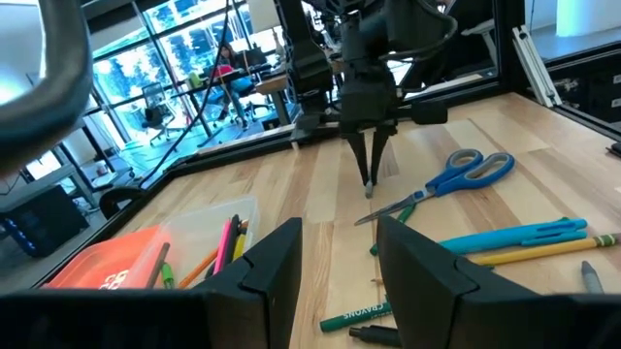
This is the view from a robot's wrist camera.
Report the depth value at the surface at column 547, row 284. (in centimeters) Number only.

22.2

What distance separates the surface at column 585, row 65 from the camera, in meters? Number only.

0.525

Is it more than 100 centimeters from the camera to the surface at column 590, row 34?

Yes

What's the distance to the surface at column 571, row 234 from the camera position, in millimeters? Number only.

244

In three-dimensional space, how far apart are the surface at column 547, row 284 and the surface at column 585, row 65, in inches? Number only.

19.6

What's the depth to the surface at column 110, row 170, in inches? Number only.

153.5

